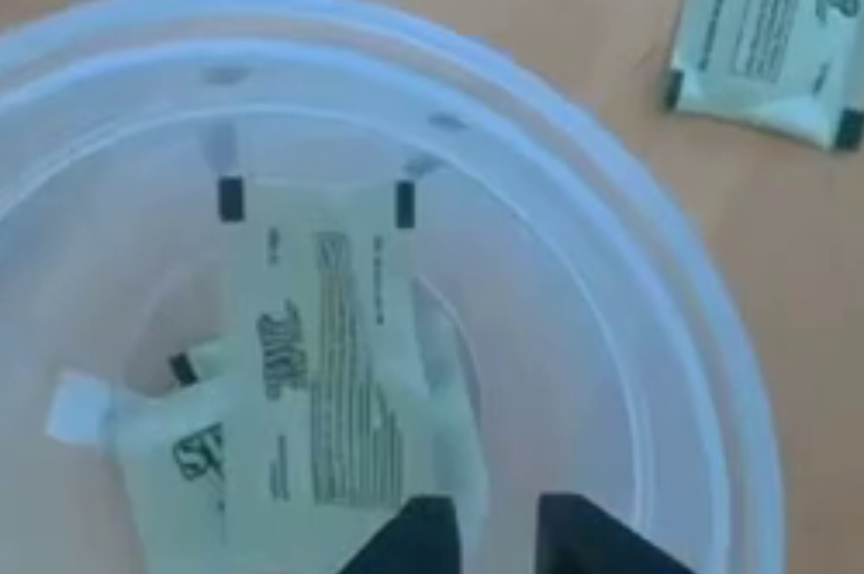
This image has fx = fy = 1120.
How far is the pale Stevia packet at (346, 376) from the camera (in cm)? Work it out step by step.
Actual span ≈ 3.2 cm
Opposite edges: (226, 379), (423, 375)
Span in the image = √((423 - 226)² + (379 - 375)²) = 197 px
Distance = focal length × actual span / span in the image = 1120 × 3.2 / 197 = 18.2 cm
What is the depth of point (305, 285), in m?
0.177
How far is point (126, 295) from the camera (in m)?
0.189
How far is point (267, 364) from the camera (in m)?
0.180
